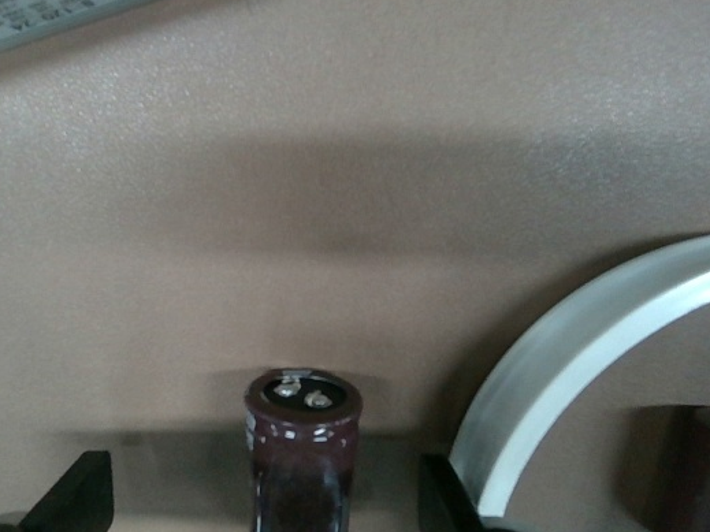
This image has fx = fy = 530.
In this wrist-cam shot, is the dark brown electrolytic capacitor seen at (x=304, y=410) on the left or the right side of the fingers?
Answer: right
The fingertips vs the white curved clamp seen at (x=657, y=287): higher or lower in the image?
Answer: lower
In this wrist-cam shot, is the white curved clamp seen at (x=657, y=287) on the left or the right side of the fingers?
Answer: right
